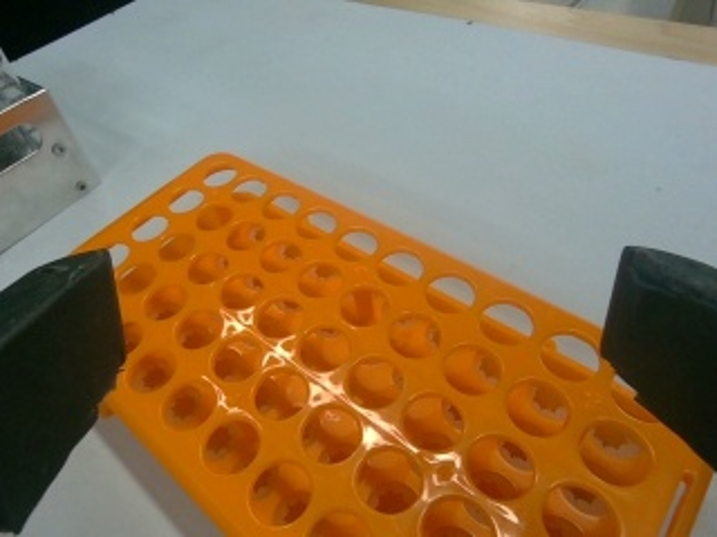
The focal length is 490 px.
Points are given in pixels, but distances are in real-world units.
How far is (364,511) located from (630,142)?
27.3 cm

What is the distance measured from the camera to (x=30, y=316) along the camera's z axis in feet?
0.203

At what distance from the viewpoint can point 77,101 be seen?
41.8cm

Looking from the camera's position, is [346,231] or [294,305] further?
[346,231]

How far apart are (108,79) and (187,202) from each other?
27.1 cm

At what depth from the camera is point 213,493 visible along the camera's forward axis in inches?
5.60

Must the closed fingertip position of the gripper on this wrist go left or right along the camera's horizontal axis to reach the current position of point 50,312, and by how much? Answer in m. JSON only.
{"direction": "left", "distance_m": 0.044}

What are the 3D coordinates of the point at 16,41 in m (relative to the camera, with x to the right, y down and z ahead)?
(-0.500, -0.333, 0.675)

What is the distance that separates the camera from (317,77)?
1.307ft

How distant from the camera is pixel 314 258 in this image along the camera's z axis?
20.0 centimetres

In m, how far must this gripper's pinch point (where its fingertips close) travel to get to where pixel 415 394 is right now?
0.058

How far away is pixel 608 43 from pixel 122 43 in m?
0.461

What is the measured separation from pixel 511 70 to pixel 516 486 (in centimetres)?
31.9

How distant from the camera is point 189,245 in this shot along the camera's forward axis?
0.219 meters

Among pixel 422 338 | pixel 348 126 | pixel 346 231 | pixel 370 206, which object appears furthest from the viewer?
pixel 348 126

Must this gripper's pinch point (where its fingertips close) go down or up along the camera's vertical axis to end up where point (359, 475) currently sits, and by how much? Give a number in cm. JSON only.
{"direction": "down", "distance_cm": 5.4}

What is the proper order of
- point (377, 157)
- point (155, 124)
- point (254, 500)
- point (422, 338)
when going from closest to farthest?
1. point (254, 500)
2. point (422, 338)
3. point (377, 157)
4. point (155, 124)

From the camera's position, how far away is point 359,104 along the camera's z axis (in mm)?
364

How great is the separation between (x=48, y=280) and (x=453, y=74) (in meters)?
0.360

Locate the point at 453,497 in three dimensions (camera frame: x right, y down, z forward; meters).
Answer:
(0.026, 0.064, 0.137)

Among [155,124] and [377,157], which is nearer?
[377,157]

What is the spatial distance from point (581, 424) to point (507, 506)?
34mm

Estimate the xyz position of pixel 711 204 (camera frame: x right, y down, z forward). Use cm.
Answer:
(18.1, -3.3, 26.2)

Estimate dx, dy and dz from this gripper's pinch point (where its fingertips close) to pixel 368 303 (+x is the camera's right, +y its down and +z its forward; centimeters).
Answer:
(0.2, 0.7, 7.4)

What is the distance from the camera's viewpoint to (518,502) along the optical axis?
13.5 cm

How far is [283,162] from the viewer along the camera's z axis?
32.8cm
